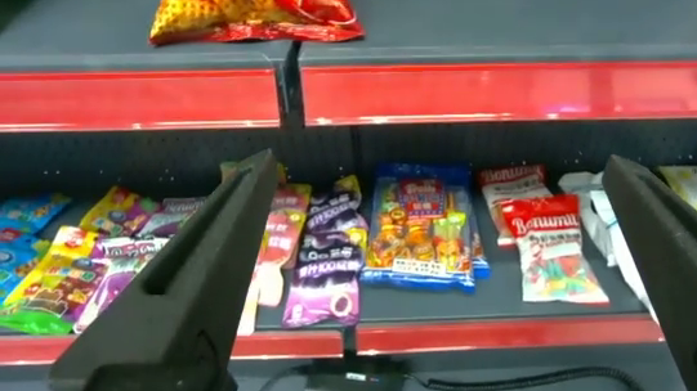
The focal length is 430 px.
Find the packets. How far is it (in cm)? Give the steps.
Location: (418, 232)
Edge pixels: (371, 222), (472, 228)
Size in pixels = sqrt((472 - 371)**2 + (228 - 222)**2) = 101 px
True size ~ 15.2 cm
Distance from the camera = focal length * true size / size in pixels = 430 * 15.2 / 101 = 64.7 cm
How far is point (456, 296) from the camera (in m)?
0.581
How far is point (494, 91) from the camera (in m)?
0.288
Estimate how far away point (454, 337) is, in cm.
56.9
